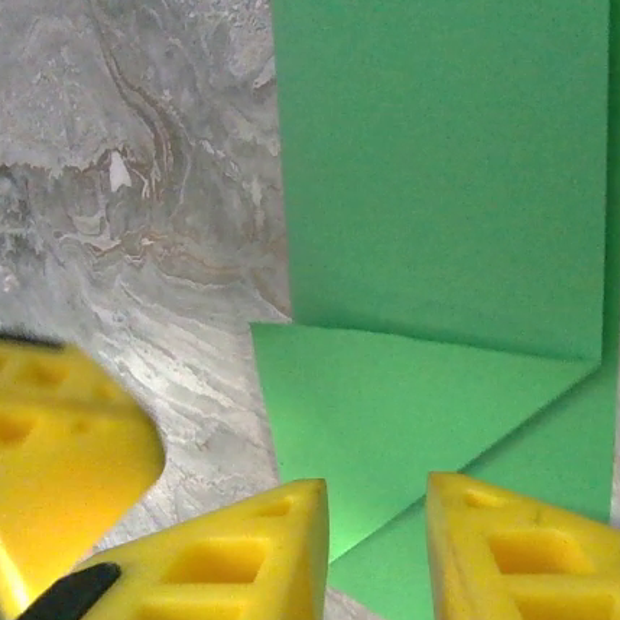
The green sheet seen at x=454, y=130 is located 3.3 inches from the end effector's fingertips.
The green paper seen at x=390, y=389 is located 2.4 inches from the end effector's fingertips.
